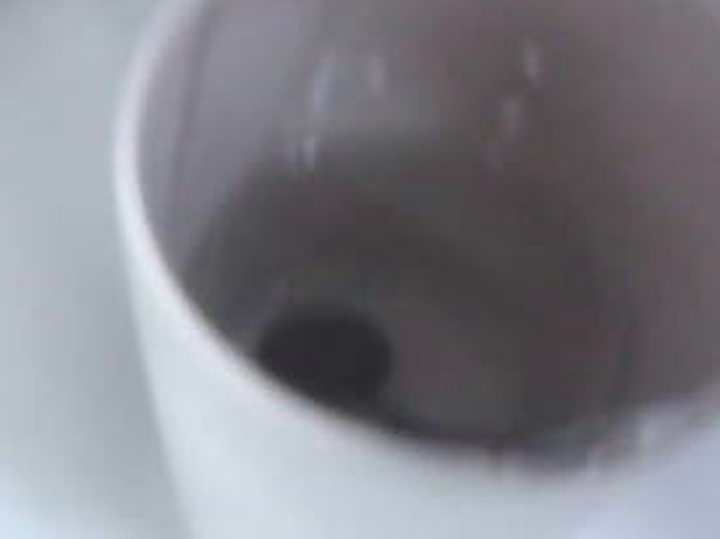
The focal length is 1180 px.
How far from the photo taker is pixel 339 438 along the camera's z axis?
12.0cm

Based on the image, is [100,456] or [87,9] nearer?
[100,456]

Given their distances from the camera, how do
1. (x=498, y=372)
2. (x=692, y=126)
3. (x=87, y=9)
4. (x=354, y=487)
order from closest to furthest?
(x=354, y=487)
(x=692, y=126)
(x=498, y=372)
(x=87, y=9)

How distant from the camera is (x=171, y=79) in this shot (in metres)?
0.150

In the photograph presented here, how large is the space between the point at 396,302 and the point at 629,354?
6.9 cm

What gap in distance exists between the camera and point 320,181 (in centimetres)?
20.7

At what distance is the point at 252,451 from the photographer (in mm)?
140

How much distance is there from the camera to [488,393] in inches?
9.52

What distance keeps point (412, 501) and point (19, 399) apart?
0.143 metres

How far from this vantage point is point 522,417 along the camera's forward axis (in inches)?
9.28

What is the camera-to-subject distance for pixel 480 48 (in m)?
0.178

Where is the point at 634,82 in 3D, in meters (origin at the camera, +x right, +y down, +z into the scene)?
(0.035, -0.024, 0.166)

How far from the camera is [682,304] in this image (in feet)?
0.545

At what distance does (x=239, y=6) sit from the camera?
0.157 m

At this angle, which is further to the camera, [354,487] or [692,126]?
[692,126]

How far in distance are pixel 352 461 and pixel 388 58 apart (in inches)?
3.03

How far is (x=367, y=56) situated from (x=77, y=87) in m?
0.132

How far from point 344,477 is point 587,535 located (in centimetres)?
13.5

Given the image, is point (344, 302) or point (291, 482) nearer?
point (291, 482)

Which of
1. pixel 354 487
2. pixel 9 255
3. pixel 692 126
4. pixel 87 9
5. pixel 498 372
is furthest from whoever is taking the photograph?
pixel 87 9

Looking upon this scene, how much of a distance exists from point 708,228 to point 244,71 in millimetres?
64

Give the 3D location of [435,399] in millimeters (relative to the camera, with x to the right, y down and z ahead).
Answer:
(16, 27, 245)

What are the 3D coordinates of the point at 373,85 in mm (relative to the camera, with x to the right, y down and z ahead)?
(2, -28, 185)
